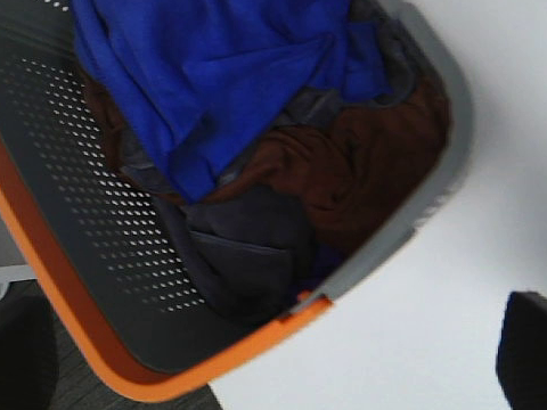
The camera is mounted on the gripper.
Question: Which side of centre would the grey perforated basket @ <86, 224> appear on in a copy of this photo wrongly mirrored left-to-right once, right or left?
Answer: right

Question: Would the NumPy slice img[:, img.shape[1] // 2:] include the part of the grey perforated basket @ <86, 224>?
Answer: no

